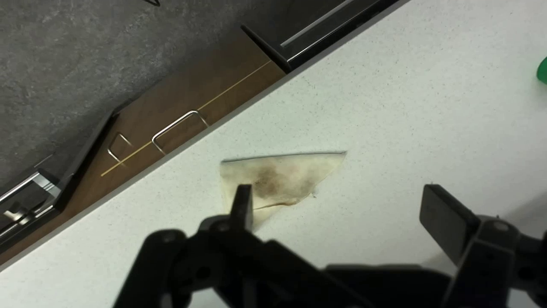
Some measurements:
lens-to-surface at (x=325, y=264) distance: 69.1 cm.
the surface at (x=423, y=162) depth (from camera): 60.2 cm.
line length the towel at (x=282, y=178) to the surface at (x=130, y=108): 76.8 cm.
the towel at (x=282, y=178) camera distance: 52.3 cm.
estimated depth of the surface at (x=261, y=182): 51.9 cm.
the surface at (x=130, y=108) depth (from camera): 107.0 cm.
z offset the surface at (x=206, y=25) from the surface at (x=396, y=278): 115.0 cm.
3D distance between the surface at (x=423, y=162) and the surface at (x=325, y=264): 29.9 cm.
